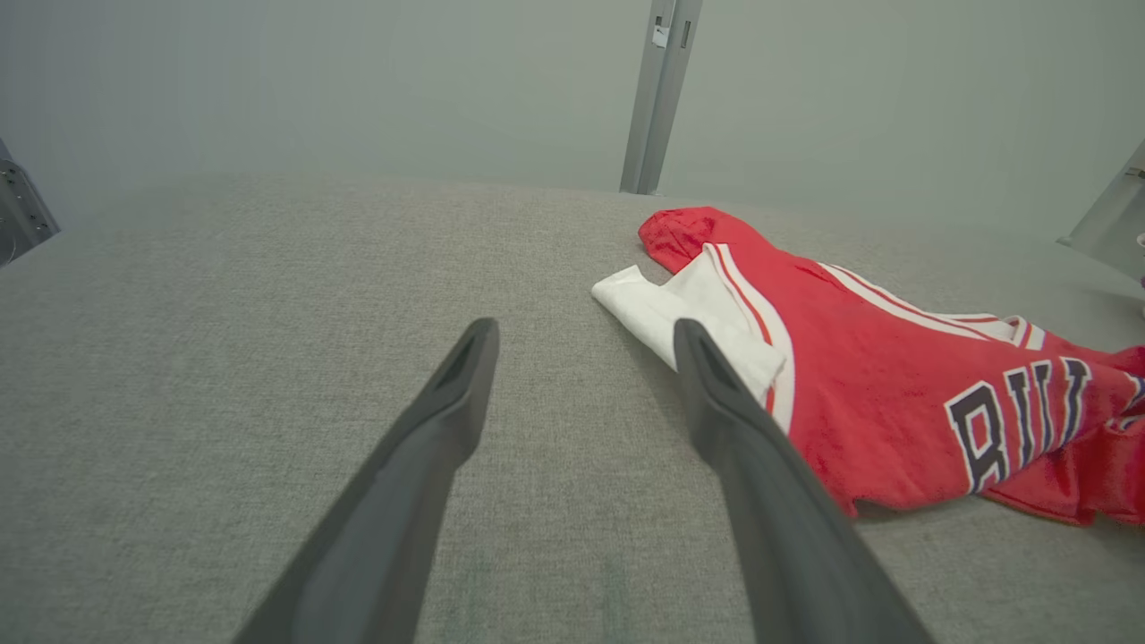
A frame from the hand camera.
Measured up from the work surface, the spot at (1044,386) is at 4 cm.
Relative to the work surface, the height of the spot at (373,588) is 11 cm.
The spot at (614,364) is 0 cm above the work surface.
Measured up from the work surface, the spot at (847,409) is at 3 cm.
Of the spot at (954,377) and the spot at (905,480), the spot at (905,480) is lower.
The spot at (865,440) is 3 cm above the work surface.
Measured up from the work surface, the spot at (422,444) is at 11 cm.
